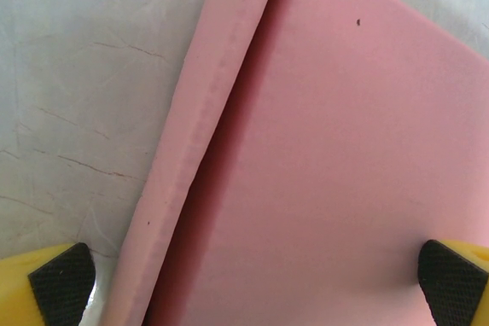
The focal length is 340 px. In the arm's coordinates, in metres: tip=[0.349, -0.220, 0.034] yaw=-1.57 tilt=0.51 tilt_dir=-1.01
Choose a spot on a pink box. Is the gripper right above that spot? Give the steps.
Pink box: pixel (363, 137)
Spot straight below the gripper: (254, 259)
Offset right in the image ~ 0.019 m
Offset up in the image ~ 0.036 m
Image right, in the arm's axes = (cos(yaw), sin(yaw)) = (cos(-1.57), sin(-1.57)) = (0.001, -1.000)
Image up, in the arm's axes = (-sin(yaw), cos(yaw)) = (1.000, 0.001)
Move = offset right * image right + offset up * image up = 0.019 * (0.001, -1.000) + 0.036 * (1.000, 0.001) = (0.036, -0.019) m
Target = tip + move = (0.349, -0.220) + (0.036, -0.019) = (0.385, -0.239) m
Length of the move = sqrt(0.036**2 + (-0.019)**2) = 0.041 m
Lined up (within 0.02 m)? 0.041 >= 0.02, so no
